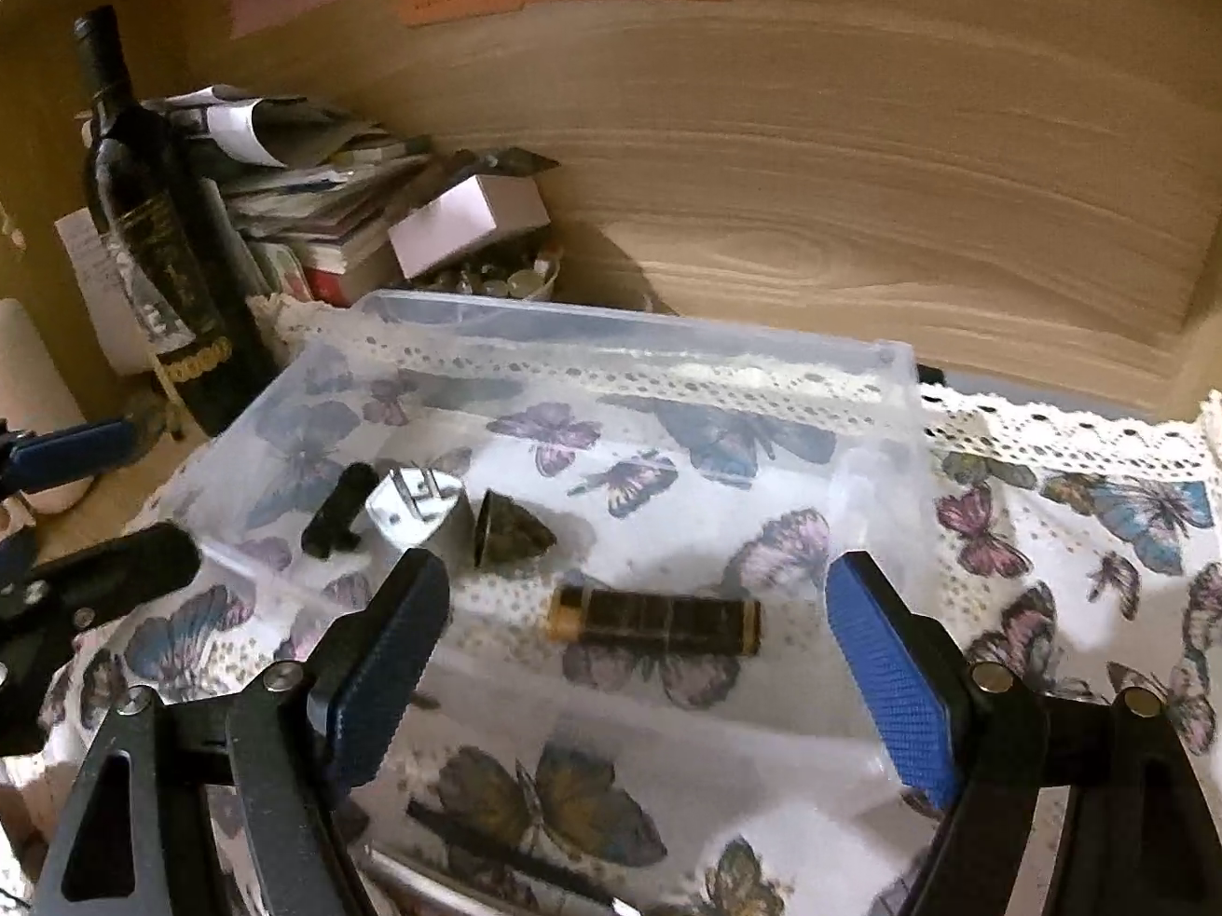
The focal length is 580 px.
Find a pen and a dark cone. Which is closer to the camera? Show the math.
Pen: pixel (538, 867), depth ≈ 13.9 cm
Dark cone: pixel (511, 533), depth ≈ 22.0 cm
Depths: 13.9 < 22.0
Answer: pen
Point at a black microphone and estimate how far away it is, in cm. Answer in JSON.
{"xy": [338, 510], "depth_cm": 23.1}
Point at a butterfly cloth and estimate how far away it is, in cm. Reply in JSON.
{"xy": [1117, 505], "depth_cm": 21.9}
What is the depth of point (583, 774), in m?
0.163
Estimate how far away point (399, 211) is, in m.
0.285
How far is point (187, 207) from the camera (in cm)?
24.1
